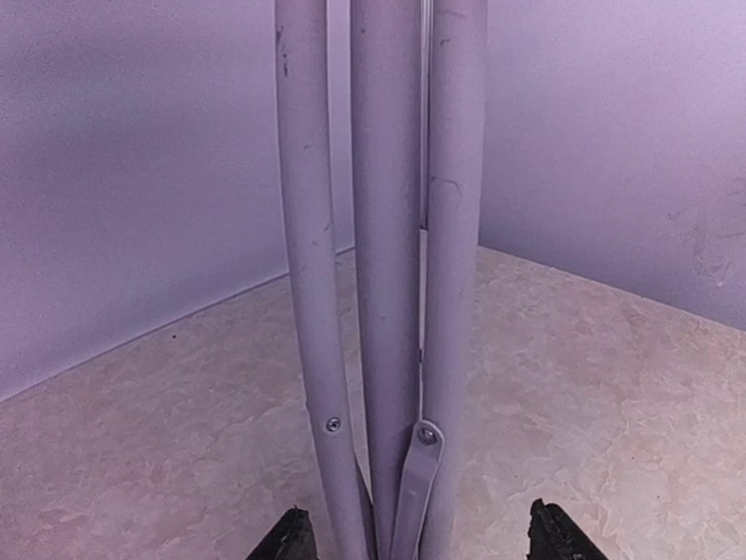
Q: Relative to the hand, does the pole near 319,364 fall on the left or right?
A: The pole near 319,364 is positioned to the gripper's left.
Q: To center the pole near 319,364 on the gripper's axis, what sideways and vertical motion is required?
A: To center the pole near 319,364 on the tool axis, the gripper moves 22 millimetres left and 32 millimetres up.
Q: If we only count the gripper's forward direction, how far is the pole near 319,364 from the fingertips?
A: The approach-axis offset between the TCP and the pole near 319,364 is 19 millimetres.
